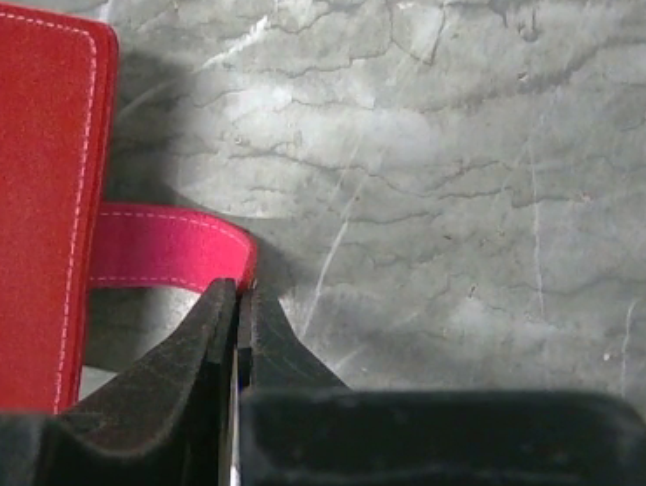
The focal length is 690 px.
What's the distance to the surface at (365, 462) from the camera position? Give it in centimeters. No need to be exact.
3
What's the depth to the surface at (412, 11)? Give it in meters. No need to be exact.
0.15
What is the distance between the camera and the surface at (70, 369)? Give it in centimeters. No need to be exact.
15
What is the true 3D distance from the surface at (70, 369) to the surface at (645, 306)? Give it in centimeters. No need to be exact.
13
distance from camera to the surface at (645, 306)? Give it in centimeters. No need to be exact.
15
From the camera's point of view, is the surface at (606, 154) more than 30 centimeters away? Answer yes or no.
no
